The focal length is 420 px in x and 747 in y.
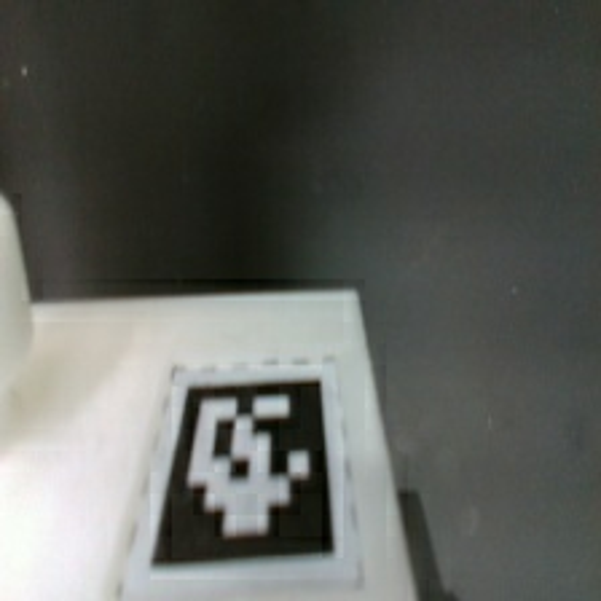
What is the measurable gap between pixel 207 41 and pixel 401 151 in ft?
0.18

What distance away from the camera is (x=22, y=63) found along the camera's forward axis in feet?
0.37

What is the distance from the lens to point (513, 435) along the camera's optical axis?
148 mm

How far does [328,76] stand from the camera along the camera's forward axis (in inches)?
4.54

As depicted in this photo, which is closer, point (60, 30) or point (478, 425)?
point (60, 30)

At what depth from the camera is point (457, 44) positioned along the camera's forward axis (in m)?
0.11

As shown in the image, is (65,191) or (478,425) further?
(478,425)

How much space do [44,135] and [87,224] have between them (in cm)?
1.7

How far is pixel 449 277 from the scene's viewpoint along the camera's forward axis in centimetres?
13.2

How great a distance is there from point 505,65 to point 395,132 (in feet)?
0.10

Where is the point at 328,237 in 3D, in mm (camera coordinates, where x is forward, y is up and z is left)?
(127, 10, -7)

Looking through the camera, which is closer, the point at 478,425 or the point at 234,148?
the point at 234,148

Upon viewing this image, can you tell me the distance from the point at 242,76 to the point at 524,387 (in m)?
0.11

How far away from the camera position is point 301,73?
0.377 ft

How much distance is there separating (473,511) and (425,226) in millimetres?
69

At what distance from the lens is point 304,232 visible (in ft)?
0.42

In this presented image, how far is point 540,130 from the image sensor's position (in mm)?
120

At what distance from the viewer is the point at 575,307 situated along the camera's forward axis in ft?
0.44

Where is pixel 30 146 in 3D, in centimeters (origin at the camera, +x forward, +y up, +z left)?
(11.8, 2.3, 7.6)

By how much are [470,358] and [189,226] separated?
0.305ft

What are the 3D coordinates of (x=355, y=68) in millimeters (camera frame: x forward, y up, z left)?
(115, 35, -14)
